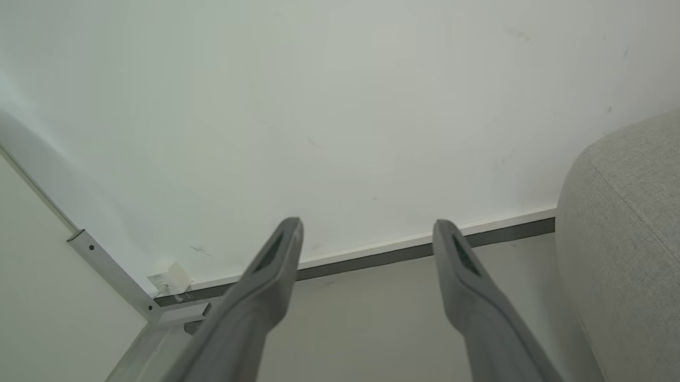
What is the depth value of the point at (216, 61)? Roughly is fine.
0.68 m
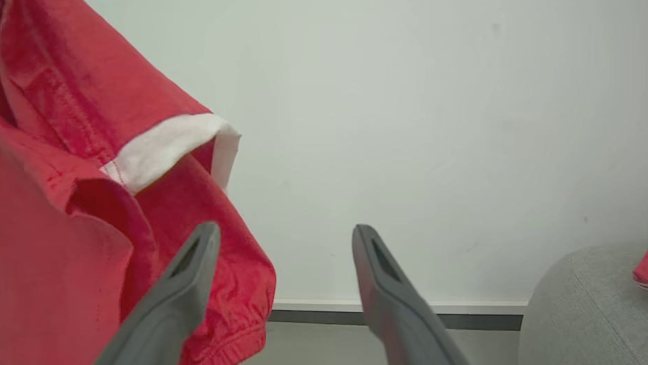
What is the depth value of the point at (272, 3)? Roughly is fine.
0.62 m
